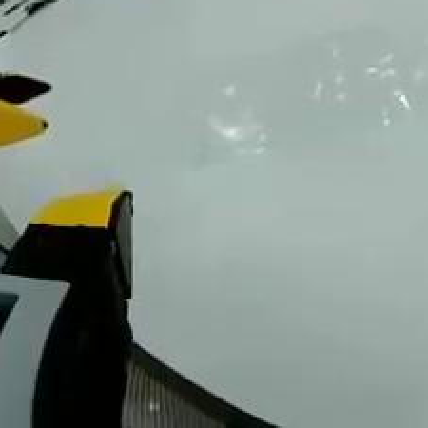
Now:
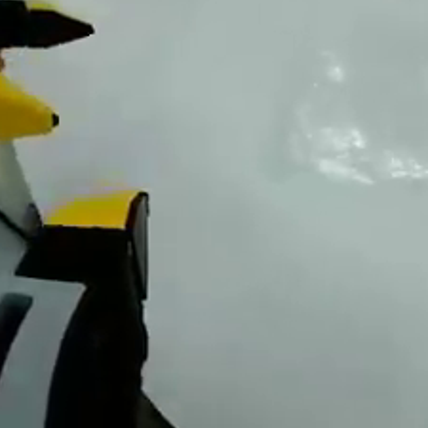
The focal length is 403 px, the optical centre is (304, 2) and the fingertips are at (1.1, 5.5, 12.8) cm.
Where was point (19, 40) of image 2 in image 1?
[4, 97]
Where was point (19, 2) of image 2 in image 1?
out of view
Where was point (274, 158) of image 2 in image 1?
[216, 185]
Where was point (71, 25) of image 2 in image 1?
[34, 85]
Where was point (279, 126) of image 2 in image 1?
[214, 156]
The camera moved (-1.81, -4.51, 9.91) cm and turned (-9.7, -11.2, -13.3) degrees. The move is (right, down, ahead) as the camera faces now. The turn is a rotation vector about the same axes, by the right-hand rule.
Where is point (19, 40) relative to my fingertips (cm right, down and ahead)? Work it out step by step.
Match in image 1: (4, 97)
Lens distortion: too large to triangulate
Depth ~ 20.5 cm
Right of the camera ~ -17.7 cm
Down from the camera ~ 2.4 cm
From the fingertips = (right, down, depth) - fingertips = (-17.7, 2.4, 20.5) - (1.1, 5.5, 12.8) = (-18.8, -3.1, 7.7) cm
Between the fingers? no
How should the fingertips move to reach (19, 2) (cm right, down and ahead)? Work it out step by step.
Match in image 1: out of view, so can't triangulate
Depth ~ 20.6 cm
Right of the camera ~ -17.8 cm
Down from the camera ~ 0.0 cm
From the fingertips = (right, down, depth) - fingertips = (-17.8, 0.0, 20.6) - (1.1, 5.5, 12.8) = (-18.9, -5.5, 7.8) cm
Between the fingers? no
